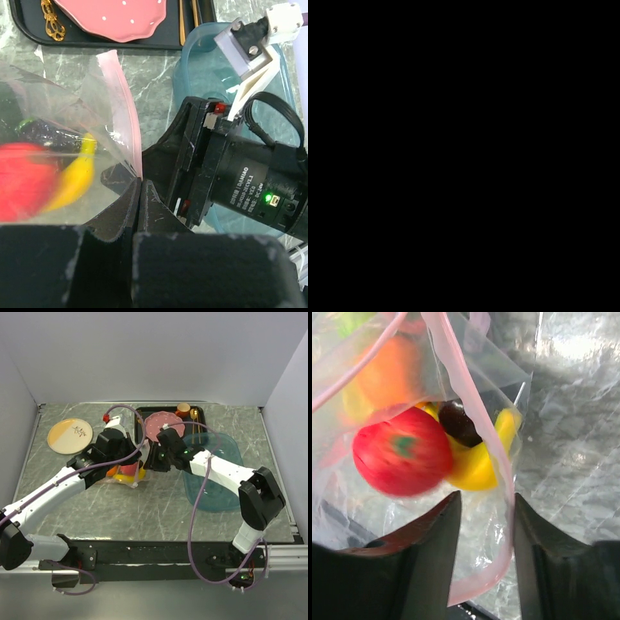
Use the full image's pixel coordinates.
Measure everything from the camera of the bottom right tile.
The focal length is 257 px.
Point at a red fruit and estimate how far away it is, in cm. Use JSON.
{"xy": [401, 459], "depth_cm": 17.4}
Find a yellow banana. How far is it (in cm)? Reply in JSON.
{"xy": [476, 465], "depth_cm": 18.4}
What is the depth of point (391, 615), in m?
0.062
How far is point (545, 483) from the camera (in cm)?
25.0
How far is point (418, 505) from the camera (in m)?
0.370
